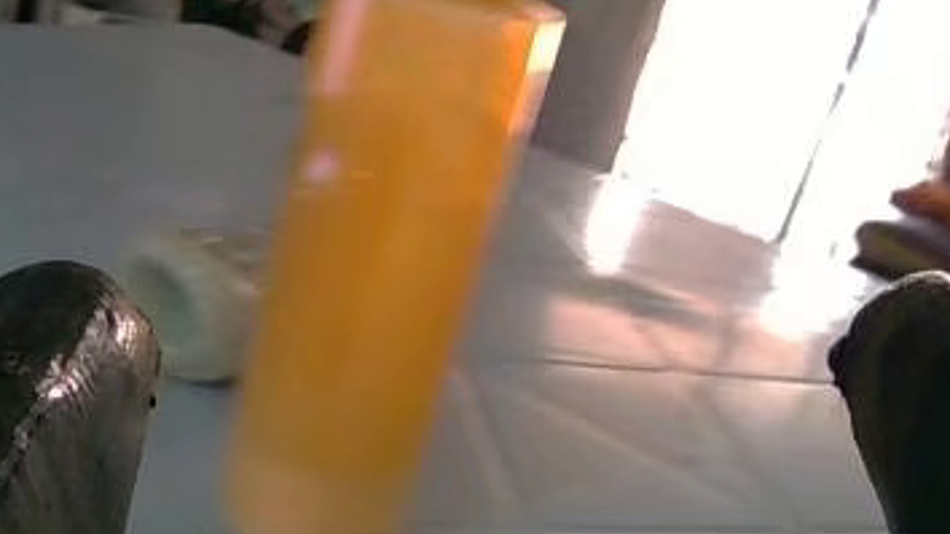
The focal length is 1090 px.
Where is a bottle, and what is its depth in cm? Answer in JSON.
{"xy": [430, 55], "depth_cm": 23.9}
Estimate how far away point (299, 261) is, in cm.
26.7
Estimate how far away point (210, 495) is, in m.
0.306
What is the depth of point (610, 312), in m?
0.535
